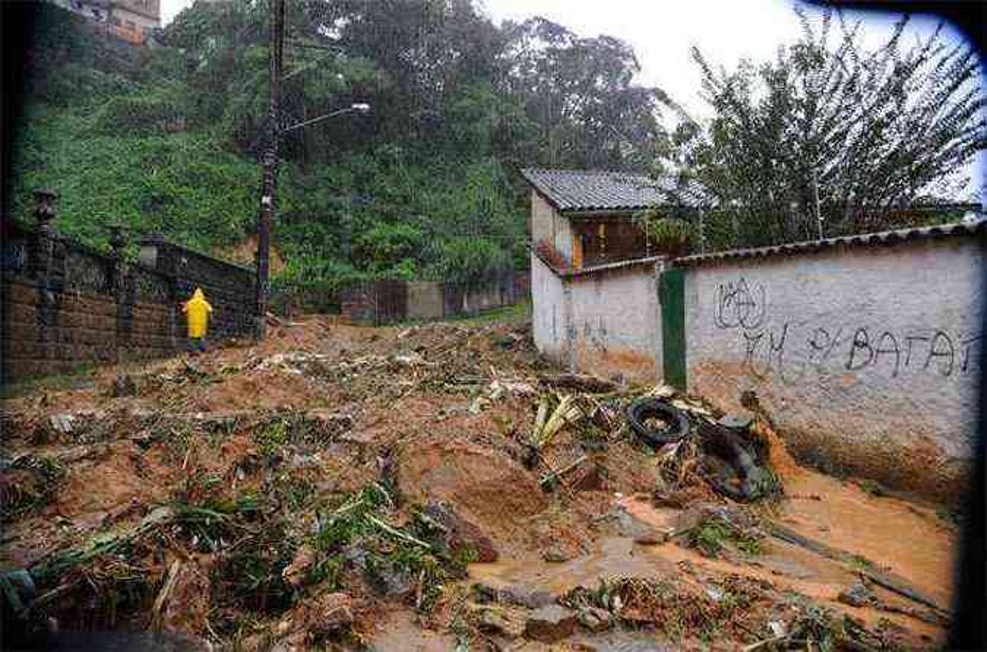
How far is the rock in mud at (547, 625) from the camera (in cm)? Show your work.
Opposite edges: (525, 623), (576, 622)
Actual span ≈ 28.9 cm
Span in pixels = √((576 - 525)² + (623 - 622)²) = 51 px
Focal length ≈ 580 px
Distance from the camera = focal length × actual span / span in pixels = 580 × 28.9 / 51 = 328.7 cm
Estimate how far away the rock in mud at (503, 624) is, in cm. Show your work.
Opposite edges: (477, 615), (524, 627)
Actual span ≈ 28.8 cm
Span in pixels = √((524 - 477)² + (627 - 615)²) = 49 px
Distance from the camera = focal length × actual span / span in pixels = 580 × 28.8 / 49 = 340.9 cm
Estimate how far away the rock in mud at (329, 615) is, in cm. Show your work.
Opposite edges: (310, 614), (355, 614)
Actual span ≈ 24.8 cm
Span in pixels = 355 - 310 = 45 px
Distance from the camera = focal length × actual span / span in pixels = 580 × 24.8 / 45 = 319.6 cm
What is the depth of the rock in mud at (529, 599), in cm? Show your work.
Opposite edges: (495, 594), (554, 602)
Actual span ≈ 38.2 cm
Span in pixels = √((554 - 495)² + (602 - 594)²) = 60 px
Distance from the camera = focal length × actual span / span in pixels = 580 × 38.2 / 60 = 369.3 cm
